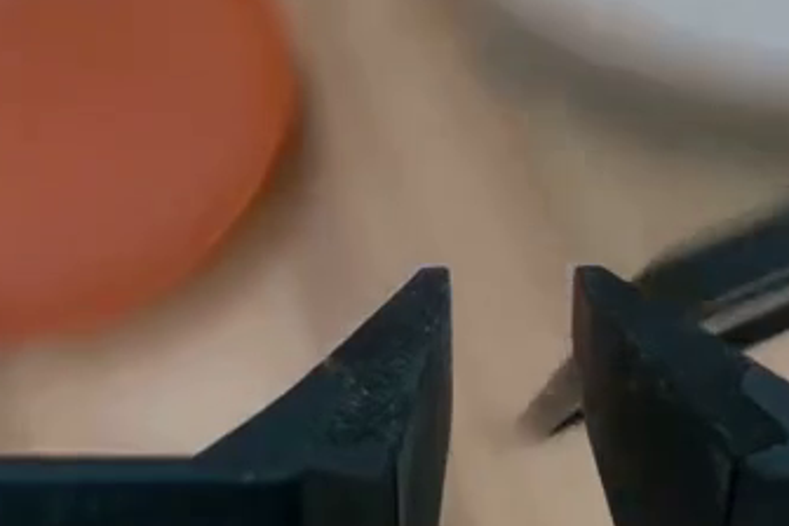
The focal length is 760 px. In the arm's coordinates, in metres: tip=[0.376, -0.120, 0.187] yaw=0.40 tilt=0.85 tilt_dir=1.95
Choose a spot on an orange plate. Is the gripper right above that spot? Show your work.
Orange plate: pixel (38, 113)
Where the gripper would land: (470, 459)
Offset right in the picture ≈ -0.184 m
Offset up in the picture ≈ 0.135 m
Picture right, in the arm's axes = (cos(yaw), sin(yaw)) = (cos(0.40), sin(0.40)) = (0.921, 0.389)
Picture up, in the arm's axes = (-sin(yaw), cos(yaw)) = (-0.389, 0.921)
Move = offset right × picture right + offset up × picture up = -0.184 × (0.921, 0.389) + 0.135 × (-0.389, 0.921) = (-0.222, 0.053) m
Target = tip + move = (0.376, -0.120) + (-0.222, 0.053) = (0.154, -0.067) m
Distance to move = √((-0.222)² + 0.053²) = 0.228 m
Lined up (within 0.02 m)? 0.228 ≥ 0.02, so no
